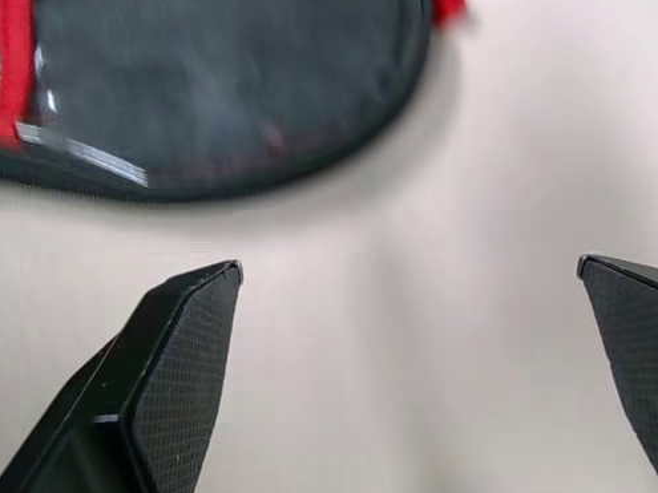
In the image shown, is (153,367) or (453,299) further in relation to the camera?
(453,299)

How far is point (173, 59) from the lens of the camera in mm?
209

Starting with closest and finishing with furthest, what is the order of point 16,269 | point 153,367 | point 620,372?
point 153,367
point 620,372
point 16,269

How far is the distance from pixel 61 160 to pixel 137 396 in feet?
0.512

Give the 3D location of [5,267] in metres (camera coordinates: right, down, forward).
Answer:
(-0.113, 0.007, 0.188)

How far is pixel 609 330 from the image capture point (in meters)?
0.093

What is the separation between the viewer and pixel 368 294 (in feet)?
0.623

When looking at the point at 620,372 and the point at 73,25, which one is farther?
the point at 73,25

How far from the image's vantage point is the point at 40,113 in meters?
0.195

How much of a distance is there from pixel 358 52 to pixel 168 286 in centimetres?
15.9

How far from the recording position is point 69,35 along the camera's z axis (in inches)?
8.14

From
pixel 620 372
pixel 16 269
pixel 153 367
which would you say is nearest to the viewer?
pixel 153 367

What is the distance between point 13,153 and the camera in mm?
190

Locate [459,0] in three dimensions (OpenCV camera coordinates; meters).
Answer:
(0.056, -0.105, 0.218)

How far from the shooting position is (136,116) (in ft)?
0.658

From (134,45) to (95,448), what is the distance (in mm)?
188

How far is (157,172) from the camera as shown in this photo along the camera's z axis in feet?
0.639

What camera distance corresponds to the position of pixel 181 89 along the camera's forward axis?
205 millimetres

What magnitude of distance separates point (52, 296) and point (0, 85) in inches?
3.20

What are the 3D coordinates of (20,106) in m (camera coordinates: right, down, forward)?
(-0.113, -0.051, 0.194)

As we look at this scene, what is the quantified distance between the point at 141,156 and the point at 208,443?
0.138 meters

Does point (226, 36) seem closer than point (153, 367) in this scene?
No

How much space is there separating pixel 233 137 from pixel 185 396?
14.1cm
